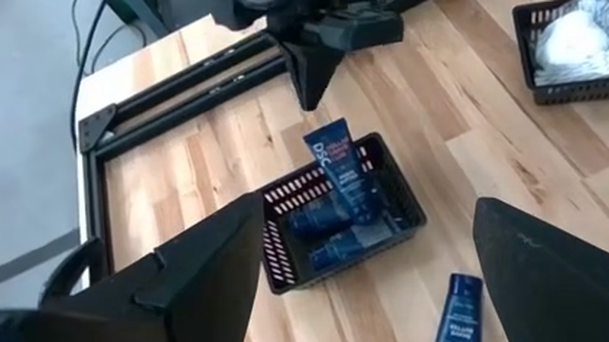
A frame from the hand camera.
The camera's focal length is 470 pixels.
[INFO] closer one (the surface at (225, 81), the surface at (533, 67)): surface at (533, 67)
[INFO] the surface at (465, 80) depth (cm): 53
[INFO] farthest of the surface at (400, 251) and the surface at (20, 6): surface at (20, 6)
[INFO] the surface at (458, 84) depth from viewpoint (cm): 53
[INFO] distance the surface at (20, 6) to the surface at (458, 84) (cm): 313
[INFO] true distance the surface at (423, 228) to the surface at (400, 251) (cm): 3
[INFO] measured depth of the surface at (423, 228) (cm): 47
